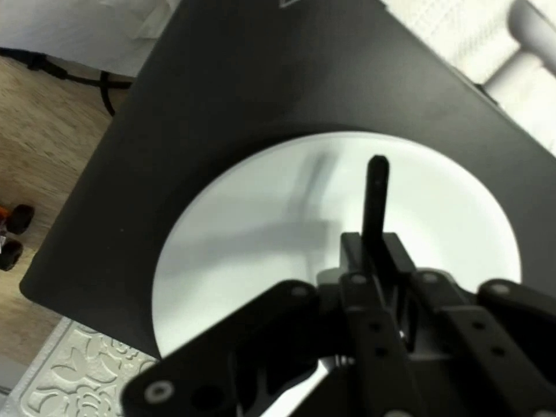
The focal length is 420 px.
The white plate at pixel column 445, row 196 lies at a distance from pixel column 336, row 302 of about 81 millimetres.
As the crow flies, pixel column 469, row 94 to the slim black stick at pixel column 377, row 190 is 71 millimetres.
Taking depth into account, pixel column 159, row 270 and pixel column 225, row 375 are 101 millimetres apart.
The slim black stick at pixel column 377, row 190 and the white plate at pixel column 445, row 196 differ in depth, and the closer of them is the slim black stick.
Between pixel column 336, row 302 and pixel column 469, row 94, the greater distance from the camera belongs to pixel column 469, row 94.
